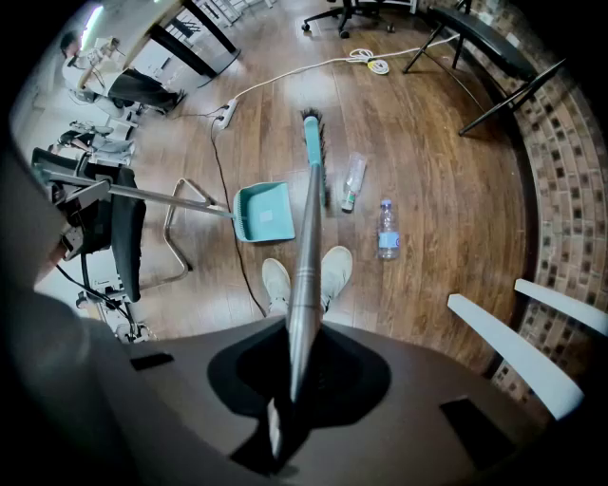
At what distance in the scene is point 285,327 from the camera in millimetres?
90

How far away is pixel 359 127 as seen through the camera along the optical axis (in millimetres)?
485

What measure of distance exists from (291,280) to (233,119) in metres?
0.982

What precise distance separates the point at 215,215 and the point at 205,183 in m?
0.228

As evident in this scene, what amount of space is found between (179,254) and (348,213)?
3.750 ft

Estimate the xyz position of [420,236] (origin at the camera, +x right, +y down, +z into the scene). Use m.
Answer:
(0.447, -0.016, 0.456)

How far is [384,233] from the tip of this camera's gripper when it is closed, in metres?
0.448

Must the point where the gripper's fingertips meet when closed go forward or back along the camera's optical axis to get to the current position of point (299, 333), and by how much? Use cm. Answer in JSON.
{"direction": "back", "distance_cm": 2.2}

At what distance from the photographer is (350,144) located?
19.85 inches

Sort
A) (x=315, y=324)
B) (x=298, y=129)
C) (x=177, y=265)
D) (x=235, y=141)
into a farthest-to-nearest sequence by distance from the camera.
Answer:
(x=177, y=265)
(x=235, y=141)
(x=298, y=129)
(x=315, y=324)

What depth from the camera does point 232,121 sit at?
660 mm

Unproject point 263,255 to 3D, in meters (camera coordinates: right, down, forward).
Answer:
(-0.182, 0.069, 0.649)

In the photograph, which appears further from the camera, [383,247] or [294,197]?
[294,197]

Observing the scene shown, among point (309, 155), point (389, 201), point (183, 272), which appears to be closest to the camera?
point (309, 155)

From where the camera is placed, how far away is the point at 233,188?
675mm

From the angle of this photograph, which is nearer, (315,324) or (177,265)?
(315,324)

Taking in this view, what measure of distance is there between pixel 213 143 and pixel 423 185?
3.707 feet

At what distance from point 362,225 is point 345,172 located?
220 millimetres

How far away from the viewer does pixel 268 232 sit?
0.628 metres

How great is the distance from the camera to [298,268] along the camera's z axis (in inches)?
4.44

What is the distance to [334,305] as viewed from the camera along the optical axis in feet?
1.874

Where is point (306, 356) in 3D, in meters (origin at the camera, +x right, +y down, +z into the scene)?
(0.002, 0.072, 0.075)

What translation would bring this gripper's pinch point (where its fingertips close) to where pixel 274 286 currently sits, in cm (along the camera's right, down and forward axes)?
(-11.9, 14.4, 49.6)

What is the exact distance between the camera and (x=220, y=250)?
0.730m

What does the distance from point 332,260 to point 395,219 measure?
0.946ft

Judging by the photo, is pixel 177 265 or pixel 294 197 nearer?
pixel 294 197

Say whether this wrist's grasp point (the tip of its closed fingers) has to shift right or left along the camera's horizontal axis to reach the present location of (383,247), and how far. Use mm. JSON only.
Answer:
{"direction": "right", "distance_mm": 282}
